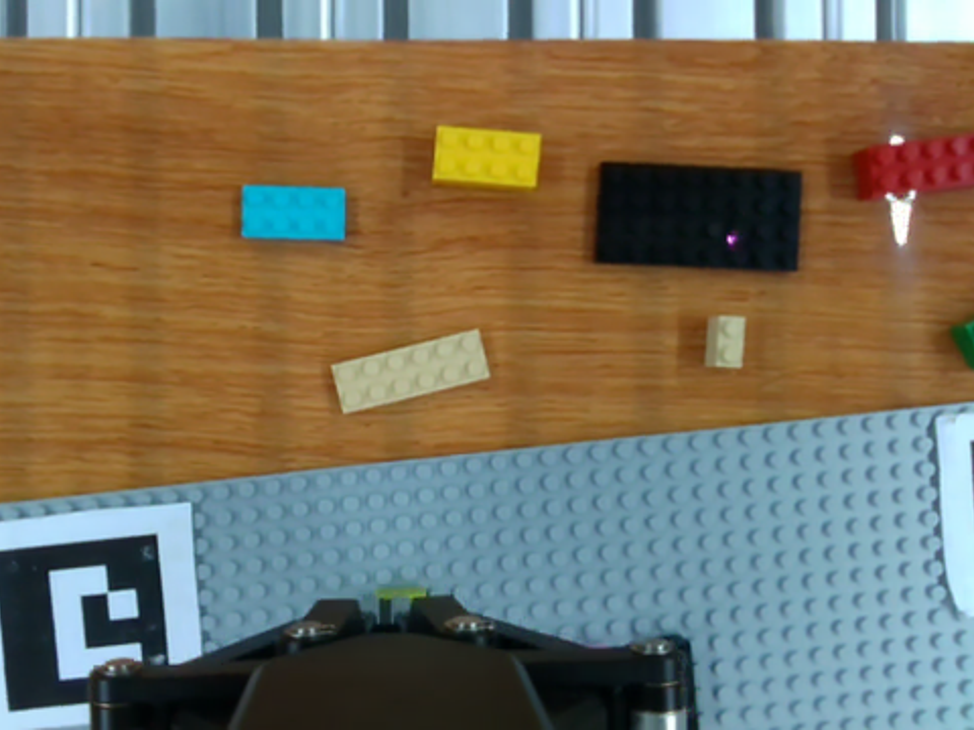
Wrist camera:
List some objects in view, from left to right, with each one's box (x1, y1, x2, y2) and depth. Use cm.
1. blue lego brick: [241, 185, 347, 241], 28.7 cm
2. small beige lego brick: [331, 331, 489, 414], 28.9 cm
3. yellow lego brick: [432, 126, 542, 189], 28.3 cm
4. black lego brick: [595, 162, 802, 272], 29.0 cm
5. small beige lego brick: [706, 316, 747, 369], 28.3 cm

